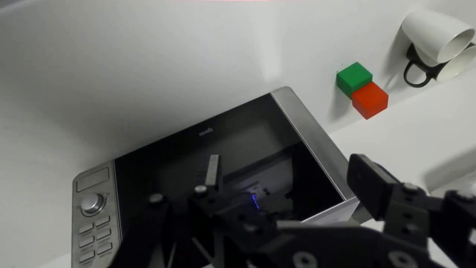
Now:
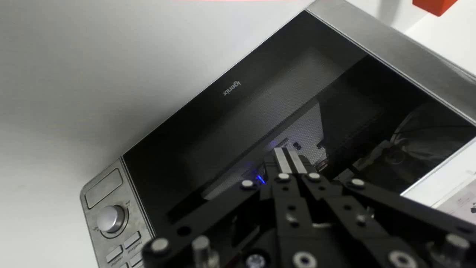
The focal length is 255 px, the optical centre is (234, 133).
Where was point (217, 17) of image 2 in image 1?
[206, 85]
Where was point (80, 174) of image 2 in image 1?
[78, 164]
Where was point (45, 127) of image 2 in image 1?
[70, 126]
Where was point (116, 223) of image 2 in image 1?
[95, 206]
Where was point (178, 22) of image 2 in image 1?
[179, 84]
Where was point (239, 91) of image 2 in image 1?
[209, 136]
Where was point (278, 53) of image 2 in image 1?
[244, 117]
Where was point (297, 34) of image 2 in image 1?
[260, 108]
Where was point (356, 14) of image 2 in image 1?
[299, 106]
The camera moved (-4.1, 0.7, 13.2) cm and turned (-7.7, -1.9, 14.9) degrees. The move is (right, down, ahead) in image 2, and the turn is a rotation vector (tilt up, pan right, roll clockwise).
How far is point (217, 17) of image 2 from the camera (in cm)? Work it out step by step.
Match in image 1: (206, 85)
Lens distortion: small
Corrected for the turn = (206, 85) rotated by (7.7, 1.9, -14.9) degrees = (197, 57)
Shift in y = 57 - 17 = 40 px
Pixels from centre = 57 - 133 = -76 px
Depth = (focal length × move down - pixels from centre × move ahead) / shift = (255 × 0.7 - (-76) × 13.2) / 40 = (178.5 - (-1003.2)) / 40 = 1181.7 / 40 = 29.5 cm
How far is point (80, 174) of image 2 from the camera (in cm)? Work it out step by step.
Match in image 1: (78, 164)
Lens distortion: small
Corrected for the turn = (78, 164) rotated by (7.7, 1.9, -14.9) degrees = (100, 166)
Shift in x = 100 - 80 = 20 px
Pixels from centre = 100 - 234 = -134 px
Depth = (focal length × move right - pixels from centre × move ahead) / shift = (255 × (-4.1) - (-134) × 13.2) / 20 = (-1045.5 - (-1768.8)) / 20 = 723.3 / 20 = 36.2 cm
